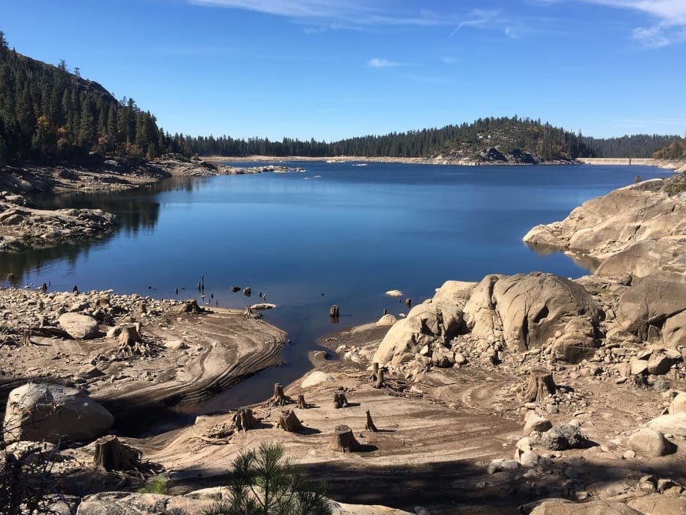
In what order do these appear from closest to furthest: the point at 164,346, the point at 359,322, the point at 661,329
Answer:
the point at 661,329 < the point at 164,346 < the point at 359,322

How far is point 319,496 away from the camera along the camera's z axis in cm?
539

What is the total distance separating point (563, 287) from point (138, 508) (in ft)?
64.8

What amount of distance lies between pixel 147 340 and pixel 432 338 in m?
14.3

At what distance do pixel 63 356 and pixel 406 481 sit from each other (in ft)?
58.8

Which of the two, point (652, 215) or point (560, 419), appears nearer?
point (560, 419)

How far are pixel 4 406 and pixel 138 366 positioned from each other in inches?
214

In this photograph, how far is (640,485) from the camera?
1127 cm

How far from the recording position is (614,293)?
82.9 ft

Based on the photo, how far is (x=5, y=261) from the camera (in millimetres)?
47226

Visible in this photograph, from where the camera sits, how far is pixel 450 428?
16.2 meters

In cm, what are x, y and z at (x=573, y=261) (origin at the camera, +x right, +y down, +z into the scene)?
(2385, 41, 5272)

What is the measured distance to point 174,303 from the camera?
111ft

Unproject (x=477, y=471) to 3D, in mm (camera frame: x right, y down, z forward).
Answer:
(3482, 5536, 13214)

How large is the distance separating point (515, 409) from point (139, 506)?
1376cm

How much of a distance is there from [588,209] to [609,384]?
49897mm

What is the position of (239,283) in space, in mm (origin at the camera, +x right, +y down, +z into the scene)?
(-8506, 2150, 41667)

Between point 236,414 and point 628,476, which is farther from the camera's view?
point 236,414

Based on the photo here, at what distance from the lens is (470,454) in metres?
14.3

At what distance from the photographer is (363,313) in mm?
34588

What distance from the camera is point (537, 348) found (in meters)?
21.6

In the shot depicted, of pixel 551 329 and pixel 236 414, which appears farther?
pixel 551 329

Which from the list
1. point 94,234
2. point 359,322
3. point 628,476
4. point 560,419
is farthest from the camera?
point 94,234
